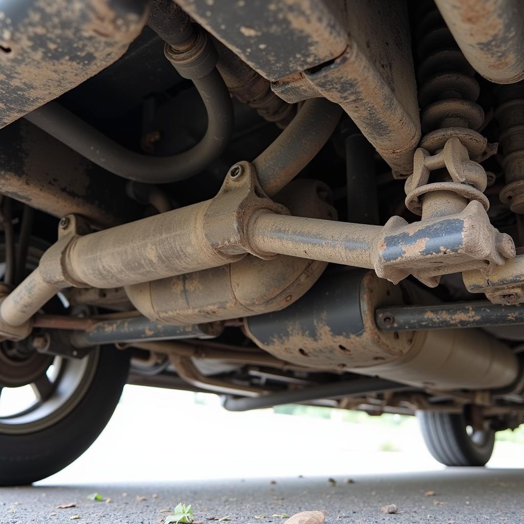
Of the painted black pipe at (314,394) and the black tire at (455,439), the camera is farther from the black tire.
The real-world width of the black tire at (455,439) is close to 0.7 ft.
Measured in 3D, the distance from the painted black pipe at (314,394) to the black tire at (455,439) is 3.4 ft.
